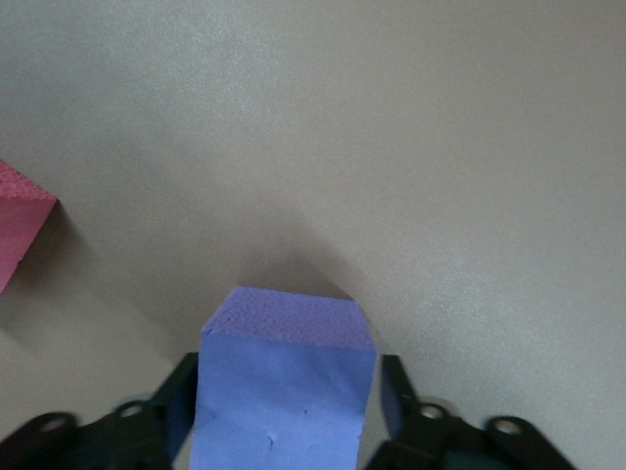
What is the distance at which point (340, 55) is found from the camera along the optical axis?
0.176 m

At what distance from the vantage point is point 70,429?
94 millimetres

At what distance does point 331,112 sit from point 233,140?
48mm

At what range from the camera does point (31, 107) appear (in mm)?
176

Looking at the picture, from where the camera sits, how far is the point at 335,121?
0.179 metres

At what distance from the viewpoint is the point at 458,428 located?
9.9cm

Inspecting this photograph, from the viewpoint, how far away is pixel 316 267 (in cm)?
18.7

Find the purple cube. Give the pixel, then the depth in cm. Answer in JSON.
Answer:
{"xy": [283, 392], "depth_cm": 13.0}

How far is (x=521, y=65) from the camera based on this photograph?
0.177 m

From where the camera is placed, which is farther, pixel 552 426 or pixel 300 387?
pixel 552 426

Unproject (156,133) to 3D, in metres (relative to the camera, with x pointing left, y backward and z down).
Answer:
(0.075, -0.178, -0.050)

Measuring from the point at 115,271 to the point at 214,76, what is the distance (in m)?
0.105

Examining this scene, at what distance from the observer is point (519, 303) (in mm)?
191

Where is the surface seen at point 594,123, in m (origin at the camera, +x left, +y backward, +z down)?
(-0.134, -0.181, -0.055)

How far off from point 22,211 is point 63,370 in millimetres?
83

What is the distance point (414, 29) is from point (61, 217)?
19.0 cm

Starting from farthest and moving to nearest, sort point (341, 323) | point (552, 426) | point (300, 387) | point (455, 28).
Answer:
point (552, 426)
point (455, 28)
point (341, 323)
point (300, 387)

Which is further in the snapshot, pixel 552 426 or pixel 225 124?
pixel 552 426
